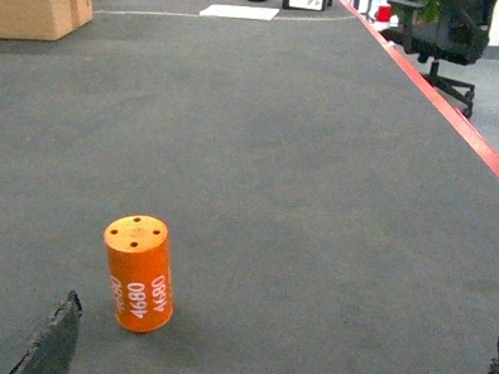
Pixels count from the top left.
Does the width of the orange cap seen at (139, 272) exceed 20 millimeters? yes
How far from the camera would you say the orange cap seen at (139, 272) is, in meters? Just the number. 0.363
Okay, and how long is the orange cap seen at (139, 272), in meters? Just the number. 0.091
